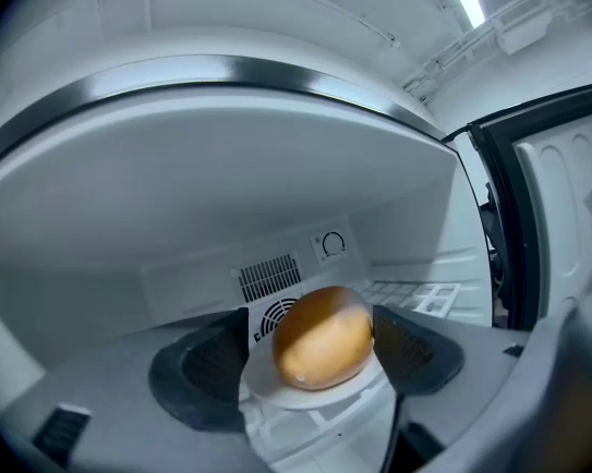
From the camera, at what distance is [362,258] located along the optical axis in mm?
298

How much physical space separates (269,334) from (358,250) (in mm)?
210

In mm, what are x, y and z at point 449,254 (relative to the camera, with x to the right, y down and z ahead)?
(194, 26, 158)

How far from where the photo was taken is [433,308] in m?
0.14

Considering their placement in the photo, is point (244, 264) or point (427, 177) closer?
point (427, 177)

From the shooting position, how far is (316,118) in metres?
0.05

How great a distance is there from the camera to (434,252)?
0.18m

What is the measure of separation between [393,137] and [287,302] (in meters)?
0.24

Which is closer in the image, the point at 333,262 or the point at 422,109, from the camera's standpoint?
the point at 333,262

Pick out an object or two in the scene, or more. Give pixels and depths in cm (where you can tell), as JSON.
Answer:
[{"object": "golden-brown bread roll", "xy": [322, 337]}, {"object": "white plate", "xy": [313, 392]}, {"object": "thermostat dial", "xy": [334, 244], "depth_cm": 29.0}]

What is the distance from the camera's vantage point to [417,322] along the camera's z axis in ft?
0.18

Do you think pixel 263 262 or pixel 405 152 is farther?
pixel 263 262

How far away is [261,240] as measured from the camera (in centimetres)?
24.1

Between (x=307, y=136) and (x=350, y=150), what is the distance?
0.096 ft

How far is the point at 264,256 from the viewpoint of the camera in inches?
9.58

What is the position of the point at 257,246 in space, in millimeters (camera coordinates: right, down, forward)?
(-56, 15, 240)

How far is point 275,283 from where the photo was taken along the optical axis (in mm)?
243

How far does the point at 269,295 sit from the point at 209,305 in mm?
84
